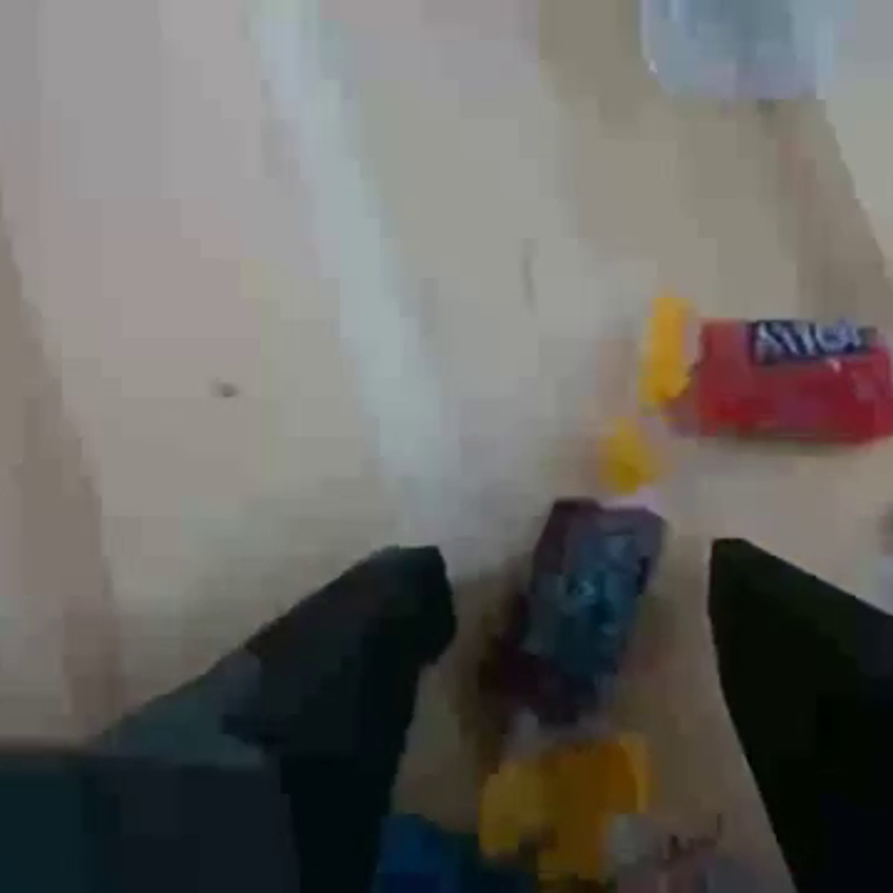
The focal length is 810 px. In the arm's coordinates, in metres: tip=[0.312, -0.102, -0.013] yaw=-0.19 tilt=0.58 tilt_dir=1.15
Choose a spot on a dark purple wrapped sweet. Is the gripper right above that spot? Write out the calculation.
Dark purple wrapped sweet: at (576, 589)
Spot straight below the gripper: (581, 587)
Offset right in the image ≈ -0.002 m
Offset up in the image ≈ 0.000 m
Image right, in the arm's axes = (cos(yaw), sin(yaw)) = (cos(-0.19), sin(-0.19)) = (0.982, -0.189)
Image up, in the arm's axes = (-sin(yaw), cos(yaw)) = (0.189, 0.982)
Move = offset right · image right + offset up · image up = -0.002 · (0.982, -0.189) + 0.000 · (0.189, 0.982) = (-0.002, 0.000) m
Target = tip + move = (0.312, -0.102) + (-0.002, 0.000) = (0.310, -0.102) m
Distance to move = √((-0.002)² + 0.000²) = 0.002 m
Lined up (within 0.02 m)? 0.002 < 0.02, so yes
